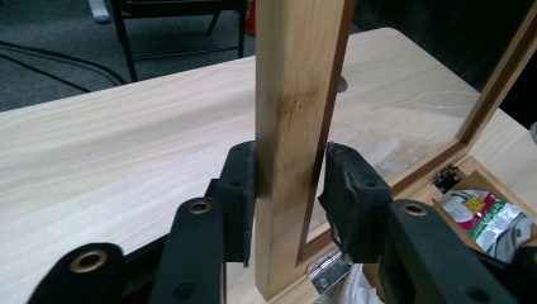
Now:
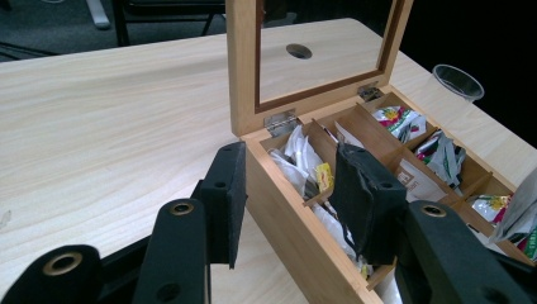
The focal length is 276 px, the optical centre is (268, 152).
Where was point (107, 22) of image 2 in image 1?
[106, 15]
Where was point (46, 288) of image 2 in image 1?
on the gripper
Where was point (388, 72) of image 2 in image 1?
[472, 142]
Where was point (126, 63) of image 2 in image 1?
[107, 116]
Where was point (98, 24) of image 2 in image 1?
[97, 18]
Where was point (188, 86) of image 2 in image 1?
[190, 149]
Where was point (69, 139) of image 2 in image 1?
[15, 260]
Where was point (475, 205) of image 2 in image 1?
out of view
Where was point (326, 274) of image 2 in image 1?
out of view
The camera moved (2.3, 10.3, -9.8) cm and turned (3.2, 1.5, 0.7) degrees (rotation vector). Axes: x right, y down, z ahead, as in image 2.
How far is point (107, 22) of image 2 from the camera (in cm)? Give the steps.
Match in image 1: (106, 15)
Lens distortion: small
With the camera's turn undone = (106, 15) rotated by (-3.2, -1.5, -0.7) degrees = (99, 34)
Shift in y = 34 − 22 = 12 px
Pixels from centre = 34 − 152 = -118 px
Depth = (focal length × move down − pixels from centre × move ahead) / shift = (276 × 10.3 − (-118) × (-9.8)) / 12 = (2842.8 − 1156.4) / 12 = 1686.4 / 12 = 140.5 cm
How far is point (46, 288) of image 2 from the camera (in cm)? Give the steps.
Match in image 1: it moves with the camera, so can't triangulate
Depth ≈ 5.3 cm
